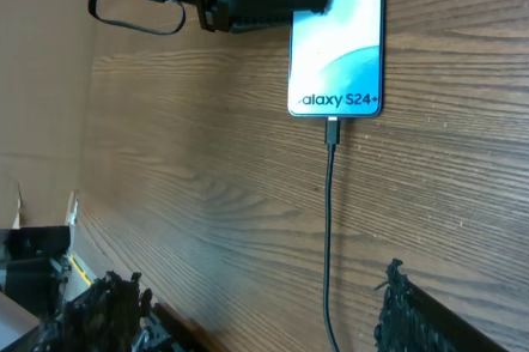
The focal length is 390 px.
To point right at the phone seen at 336,37, I need to shift 2.4 inches to the right and 0.9 inches up.
The phone seen at 336,37 is at a depth of 13.0 inches.
